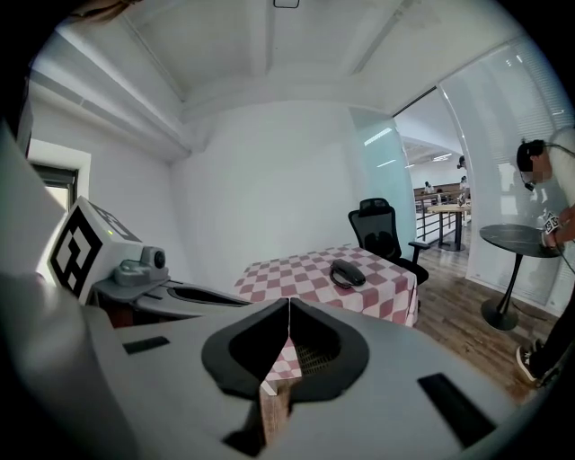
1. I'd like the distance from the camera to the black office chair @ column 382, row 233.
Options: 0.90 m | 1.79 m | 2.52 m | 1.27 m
1.27 m
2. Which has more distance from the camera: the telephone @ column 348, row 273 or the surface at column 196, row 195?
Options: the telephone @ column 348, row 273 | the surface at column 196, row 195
the surface at column 196, row 195
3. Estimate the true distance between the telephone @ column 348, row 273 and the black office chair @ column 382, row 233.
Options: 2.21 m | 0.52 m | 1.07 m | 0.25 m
1.07 m
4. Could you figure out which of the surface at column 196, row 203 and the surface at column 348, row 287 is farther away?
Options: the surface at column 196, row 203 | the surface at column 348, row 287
the surface at column 196, row 203
